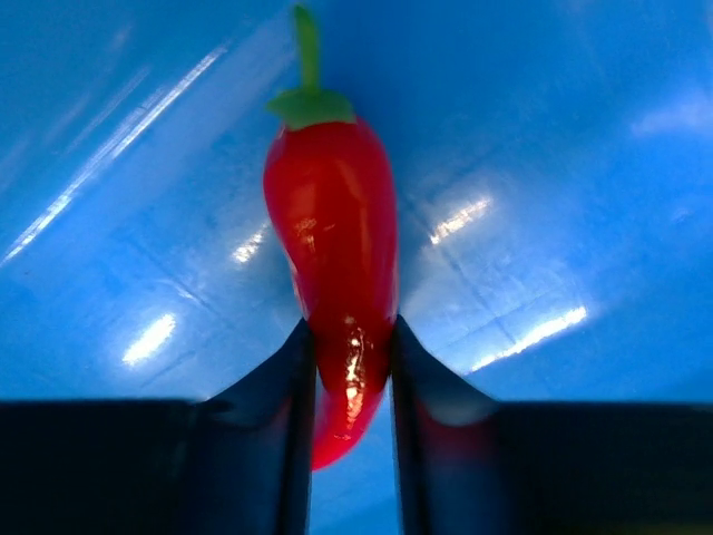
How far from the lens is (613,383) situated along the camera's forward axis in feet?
0.571

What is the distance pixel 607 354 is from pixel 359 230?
12.0 centimetres

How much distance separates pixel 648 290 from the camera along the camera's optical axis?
0.486 ft

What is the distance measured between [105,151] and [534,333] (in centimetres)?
15.0

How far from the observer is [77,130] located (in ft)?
0.375

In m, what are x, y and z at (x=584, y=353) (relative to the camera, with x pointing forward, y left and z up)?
(0.165, -0.085, -0.031)

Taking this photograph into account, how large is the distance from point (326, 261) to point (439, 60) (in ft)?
0.188

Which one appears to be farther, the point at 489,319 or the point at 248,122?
the point at 489,319

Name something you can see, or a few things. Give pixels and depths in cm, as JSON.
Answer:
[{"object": "blue tray", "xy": [558, 167], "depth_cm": 12.4}, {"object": "red chili", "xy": [332, 245], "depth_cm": 10.6}]

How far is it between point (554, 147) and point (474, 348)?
76mm

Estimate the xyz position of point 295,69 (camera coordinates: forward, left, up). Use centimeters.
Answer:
(10.8, 1.6, 5.0)

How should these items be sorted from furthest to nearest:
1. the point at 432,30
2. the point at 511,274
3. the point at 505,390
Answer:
1. the point at 505,390
2. the point at 511,274
3. the point at 432,30

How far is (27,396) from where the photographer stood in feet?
0.558

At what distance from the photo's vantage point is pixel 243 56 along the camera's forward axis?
0.348 ft

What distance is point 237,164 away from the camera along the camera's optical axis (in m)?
0.121

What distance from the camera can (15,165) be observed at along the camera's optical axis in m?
0.119

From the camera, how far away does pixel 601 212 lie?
132mm

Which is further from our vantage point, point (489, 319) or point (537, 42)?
point (489, 319)
